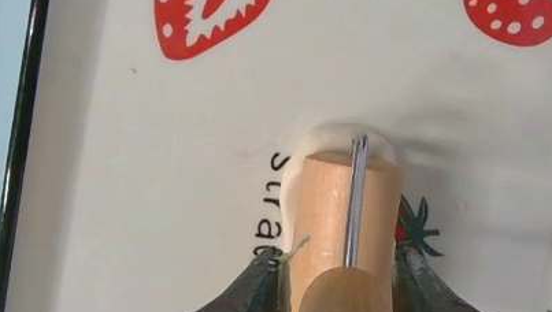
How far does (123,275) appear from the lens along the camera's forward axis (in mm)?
256

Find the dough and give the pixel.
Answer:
(347, 132)

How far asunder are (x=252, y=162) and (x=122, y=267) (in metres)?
0.071

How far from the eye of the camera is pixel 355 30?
254 millimetres

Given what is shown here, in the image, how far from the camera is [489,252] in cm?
27.5

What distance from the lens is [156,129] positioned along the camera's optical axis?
0.250 m

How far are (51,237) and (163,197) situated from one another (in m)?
0.047

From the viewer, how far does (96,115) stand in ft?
0.808

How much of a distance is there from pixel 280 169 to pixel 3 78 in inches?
4.49

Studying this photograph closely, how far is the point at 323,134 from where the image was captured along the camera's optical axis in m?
0.258

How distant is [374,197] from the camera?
22.3 cm

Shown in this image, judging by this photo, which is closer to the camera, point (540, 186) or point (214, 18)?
point (214, 18)

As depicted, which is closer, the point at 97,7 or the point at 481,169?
the point at 97,7

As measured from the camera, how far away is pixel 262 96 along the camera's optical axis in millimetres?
253

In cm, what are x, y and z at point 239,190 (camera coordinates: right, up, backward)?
(-1.5, -1.5, -25.7)

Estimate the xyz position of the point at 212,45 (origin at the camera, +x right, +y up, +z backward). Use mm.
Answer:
(-25, 45, -248)

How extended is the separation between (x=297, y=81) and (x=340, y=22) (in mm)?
31
